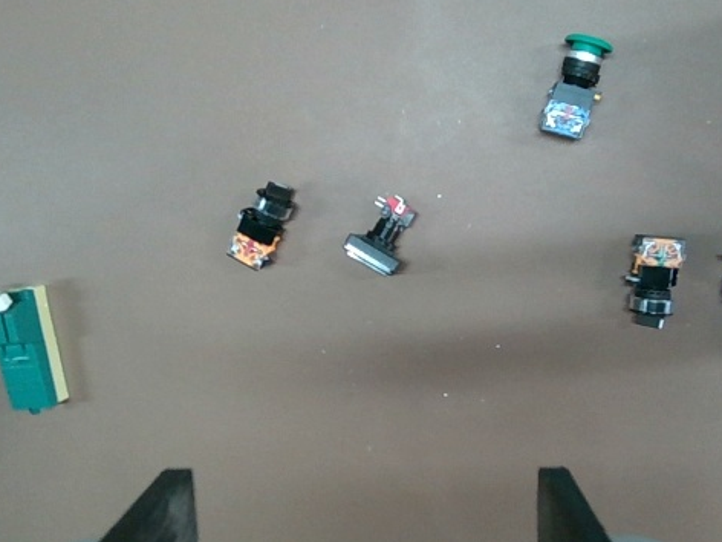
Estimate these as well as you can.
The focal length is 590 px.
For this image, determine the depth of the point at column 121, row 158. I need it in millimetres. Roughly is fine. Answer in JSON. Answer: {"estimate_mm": 571}
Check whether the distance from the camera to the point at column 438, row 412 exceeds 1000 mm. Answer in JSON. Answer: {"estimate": false}
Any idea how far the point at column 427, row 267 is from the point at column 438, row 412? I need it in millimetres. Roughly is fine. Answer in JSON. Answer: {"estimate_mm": 139}
